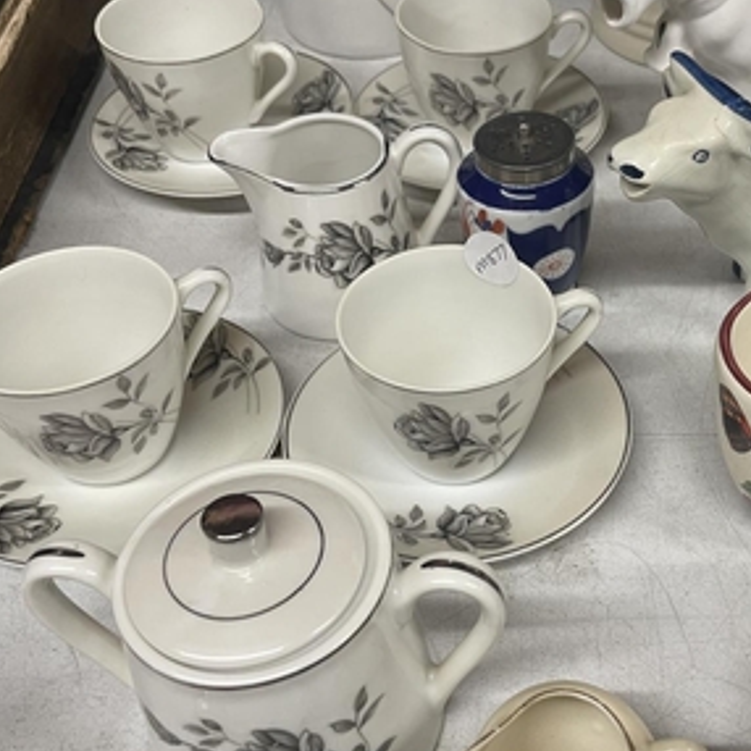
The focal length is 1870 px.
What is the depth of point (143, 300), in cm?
73.1
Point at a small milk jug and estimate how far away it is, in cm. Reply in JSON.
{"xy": [329, 206], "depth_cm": 74.5}
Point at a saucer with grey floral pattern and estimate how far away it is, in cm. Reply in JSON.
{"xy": [77, 510], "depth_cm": 70.0}
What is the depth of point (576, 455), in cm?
71.0
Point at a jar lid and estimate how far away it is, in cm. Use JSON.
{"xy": [253, 573], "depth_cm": 57.5}
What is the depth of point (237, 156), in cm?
75.6
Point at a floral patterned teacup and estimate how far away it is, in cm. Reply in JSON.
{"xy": [85, 355], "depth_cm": 73.1}
